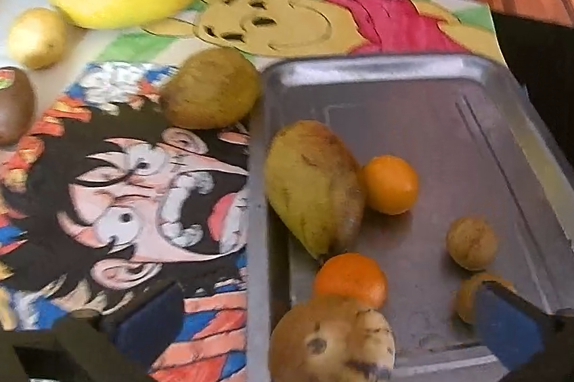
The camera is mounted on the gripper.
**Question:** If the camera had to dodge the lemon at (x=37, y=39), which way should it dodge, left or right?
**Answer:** Right.

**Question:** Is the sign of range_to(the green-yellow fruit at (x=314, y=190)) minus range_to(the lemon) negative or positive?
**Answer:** Negative.

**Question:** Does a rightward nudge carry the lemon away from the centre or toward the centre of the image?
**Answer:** Toward the centre.

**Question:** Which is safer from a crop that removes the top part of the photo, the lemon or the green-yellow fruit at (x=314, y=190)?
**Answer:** The green-yellow fruit.

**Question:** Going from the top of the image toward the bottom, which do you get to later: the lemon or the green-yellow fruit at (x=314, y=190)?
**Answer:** The green-yellow fruit.

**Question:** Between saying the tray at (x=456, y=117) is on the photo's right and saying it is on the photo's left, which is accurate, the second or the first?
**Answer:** The first.

